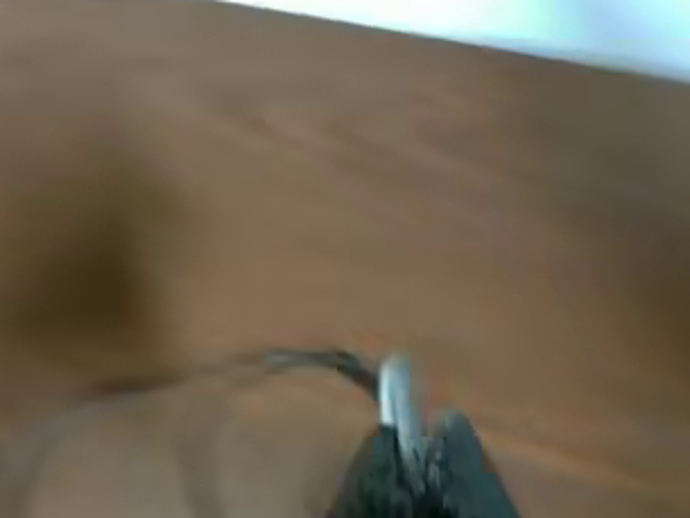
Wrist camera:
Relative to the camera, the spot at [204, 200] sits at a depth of 59.8 cm.
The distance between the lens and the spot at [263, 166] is 60.6 cm.
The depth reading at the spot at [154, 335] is 55.7 cm.
